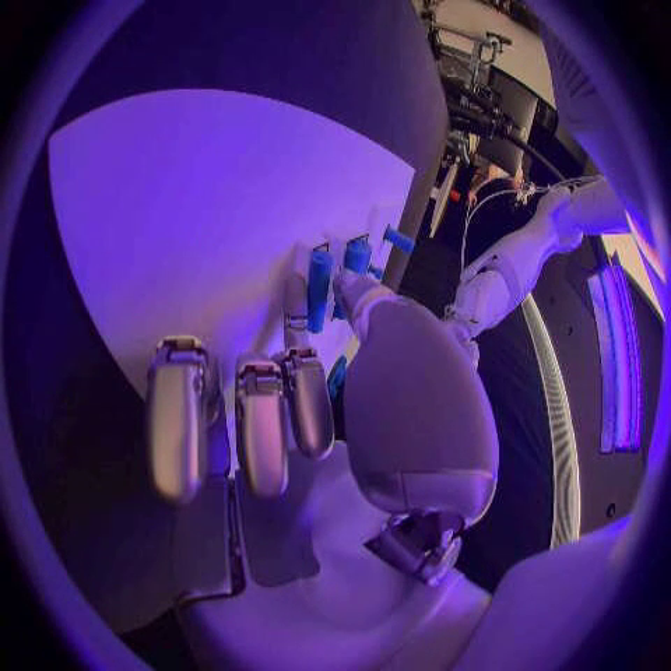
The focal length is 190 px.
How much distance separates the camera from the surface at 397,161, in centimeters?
approx. 19.5 centimeters

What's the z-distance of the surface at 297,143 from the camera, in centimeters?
approx. 8.1 centimeters

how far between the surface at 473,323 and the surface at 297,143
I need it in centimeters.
approx. 38.0 centimeters

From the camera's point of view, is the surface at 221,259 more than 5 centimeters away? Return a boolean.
true

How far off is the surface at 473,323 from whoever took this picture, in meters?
approx. 0.307 meters

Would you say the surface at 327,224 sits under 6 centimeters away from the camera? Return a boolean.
false

